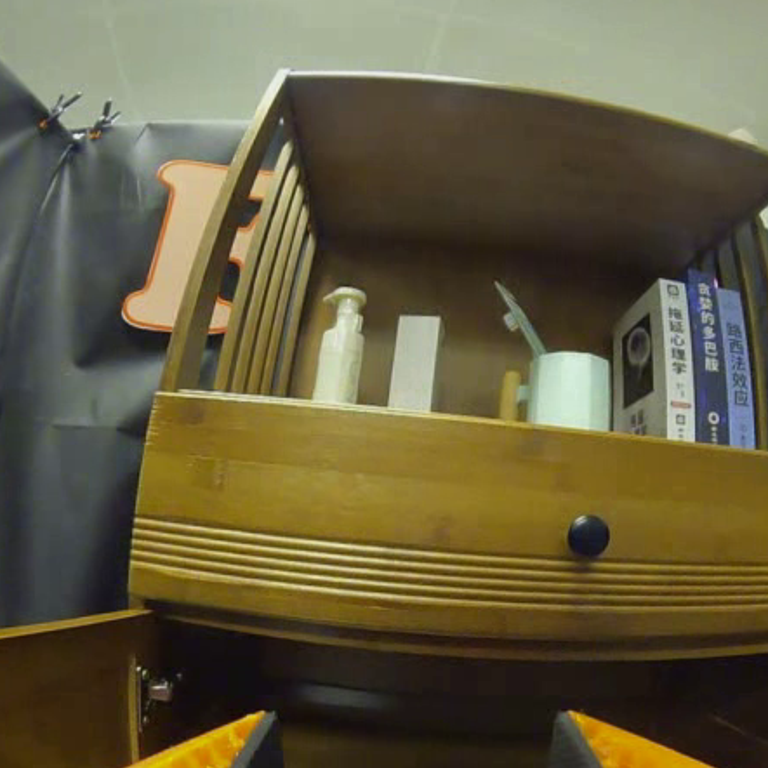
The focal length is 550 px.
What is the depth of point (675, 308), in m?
0.486
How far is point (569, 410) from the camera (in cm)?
49.4
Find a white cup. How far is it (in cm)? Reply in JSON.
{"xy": [565, 395], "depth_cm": 49.8}
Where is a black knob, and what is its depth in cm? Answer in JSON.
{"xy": [588, 530], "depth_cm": 31.2}
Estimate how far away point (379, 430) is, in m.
0.324
